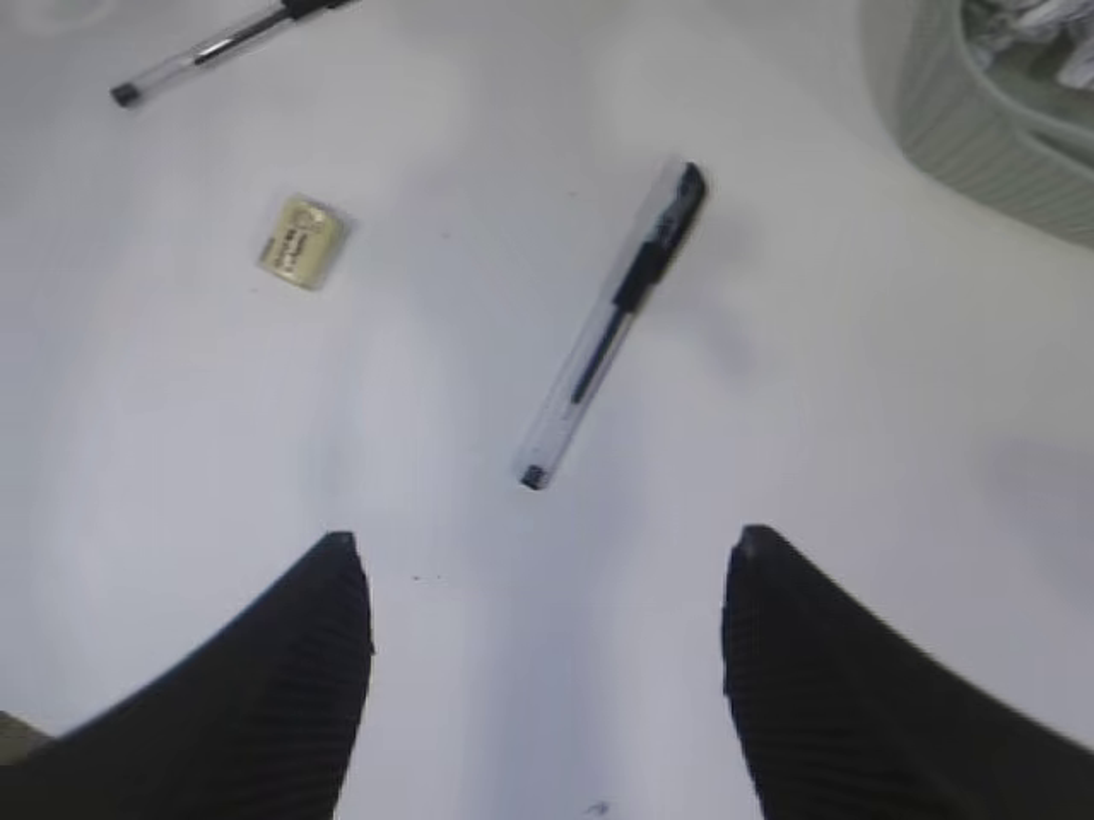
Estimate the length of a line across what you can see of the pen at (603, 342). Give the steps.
Physical span ≈ 14.9 cm
Edge pixels: (529, 488), (695, 166)
Apparent span = √((695 − 529)² + (488 − 166)²) = 362 px
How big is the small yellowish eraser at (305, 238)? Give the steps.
Physical span ≈ 3.3 cm
Edge pixels: (286, 278), (321, 206)
Apparent span = √((321 − 286)² + (278 − 206)²) = 80 px
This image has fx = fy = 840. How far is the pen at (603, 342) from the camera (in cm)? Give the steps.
Distance = focal length × physical span ÷ apparent span = 840 × 14.9 ÷ 362 = 34.6 cm
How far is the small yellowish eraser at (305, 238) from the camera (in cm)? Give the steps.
Distance = focal length × physical span ÷ apparent span = 840 × 3.3 ÷ 80 = 34.6 cm
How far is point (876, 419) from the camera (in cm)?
33.9
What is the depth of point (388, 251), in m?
0.354
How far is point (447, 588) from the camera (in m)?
0.338
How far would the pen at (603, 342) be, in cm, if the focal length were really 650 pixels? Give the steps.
Distance = focal length × physical span ÷ apparent span = 650 × 14.9 ÷ 362 = 26.8 cm
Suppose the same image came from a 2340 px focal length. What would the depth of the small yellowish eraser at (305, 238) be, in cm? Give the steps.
Distance = focal length × physical span ÷ apparent span = 2340 × 3.3 ÷ 80 = 96.5 cm
